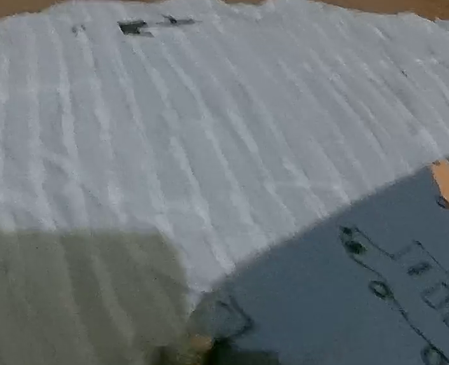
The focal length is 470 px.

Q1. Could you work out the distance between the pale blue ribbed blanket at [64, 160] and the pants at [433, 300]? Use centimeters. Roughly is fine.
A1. 19

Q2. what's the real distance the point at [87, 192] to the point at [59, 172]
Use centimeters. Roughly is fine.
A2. 2

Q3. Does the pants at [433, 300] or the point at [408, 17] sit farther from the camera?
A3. point at [408, 17]

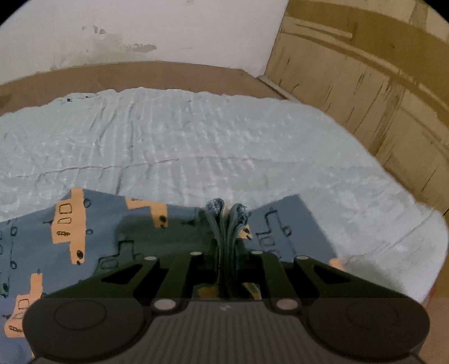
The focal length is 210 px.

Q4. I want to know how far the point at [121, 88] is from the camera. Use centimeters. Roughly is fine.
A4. 62

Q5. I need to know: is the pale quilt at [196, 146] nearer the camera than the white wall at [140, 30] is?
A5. Yes.

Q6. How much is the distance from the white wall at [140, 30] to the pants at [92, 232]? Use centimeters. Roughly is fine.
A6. 125

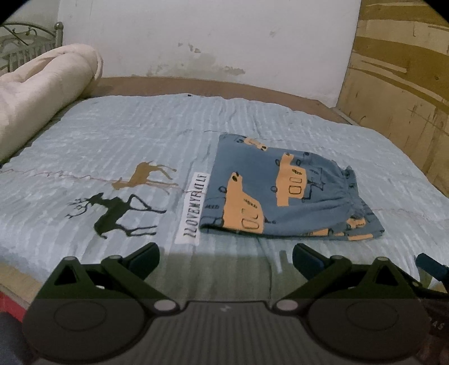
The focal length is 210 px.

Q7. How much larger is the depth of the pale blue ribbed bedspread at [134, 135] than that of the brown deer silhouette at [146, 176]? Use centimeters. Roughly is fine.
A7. 11

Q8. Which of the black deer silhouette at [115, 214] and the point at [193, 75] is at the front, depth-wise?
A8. black deer silhouette at [115, 214]

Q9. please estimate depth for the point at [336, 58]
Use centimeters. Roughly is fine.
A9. 114

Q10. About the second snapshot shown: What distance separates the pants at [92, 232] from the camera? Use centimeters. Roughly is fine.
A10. 17

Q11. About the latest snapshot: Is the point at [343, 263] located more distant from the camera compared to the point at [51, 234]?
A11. No.

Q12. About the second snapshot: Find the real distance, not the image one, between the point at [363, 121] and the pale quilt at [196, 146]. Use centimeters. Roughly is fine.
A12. 72

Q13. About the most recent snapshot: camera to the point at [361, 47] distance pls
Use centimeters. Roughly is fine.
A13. 95

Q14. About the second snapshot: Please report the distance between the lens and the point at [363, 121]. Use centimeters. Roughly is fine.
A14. 67

